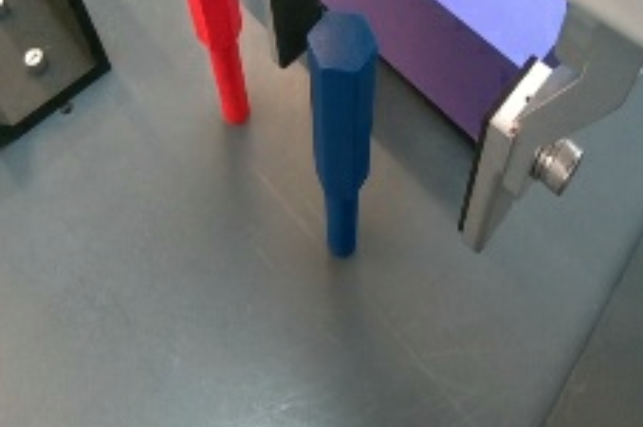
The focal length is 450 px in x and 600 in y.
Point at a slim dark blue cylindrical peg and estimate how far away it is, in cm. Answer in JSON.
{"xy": [342, 46], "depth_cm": 13.9}
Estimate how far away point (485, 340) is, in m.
0.207
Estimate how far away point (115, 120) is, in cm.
25.1
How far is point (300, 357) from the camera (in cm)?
20.1
